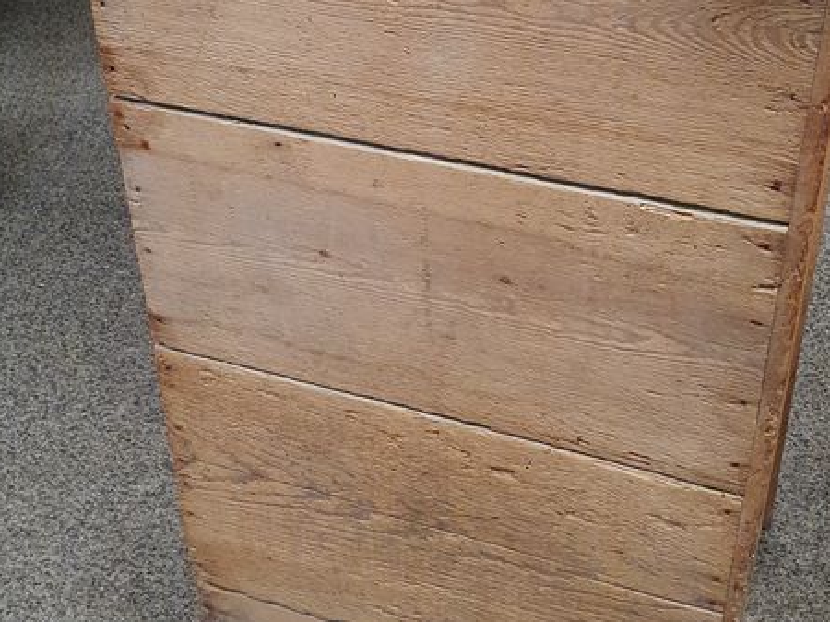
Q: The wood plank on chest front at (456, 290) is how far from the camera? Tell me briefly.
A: Maybe 1.46m.
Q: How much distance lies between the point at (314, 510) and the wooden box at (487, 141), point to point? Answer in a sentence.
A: That's roughly 0.47m.
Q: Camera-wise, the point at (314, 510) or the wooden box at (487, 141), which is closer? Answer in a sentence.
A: I'd say the wooden box at (487, 141).
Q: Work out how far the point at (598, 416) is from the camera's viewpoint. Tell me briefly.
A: Approximately 1.47m.
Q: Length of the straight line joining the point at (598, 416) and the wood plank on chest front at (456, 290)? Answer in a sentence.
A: It's about 0.15m.
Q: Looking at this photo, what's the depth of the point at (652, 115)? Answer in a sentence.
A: It's roughly 1.30m from the lens.
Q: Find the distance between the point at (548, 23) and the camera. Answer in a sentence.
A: It's about 1.29m away.
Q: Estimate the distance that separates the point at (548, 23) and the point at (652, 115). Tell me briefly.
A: Roughly 0.10m.
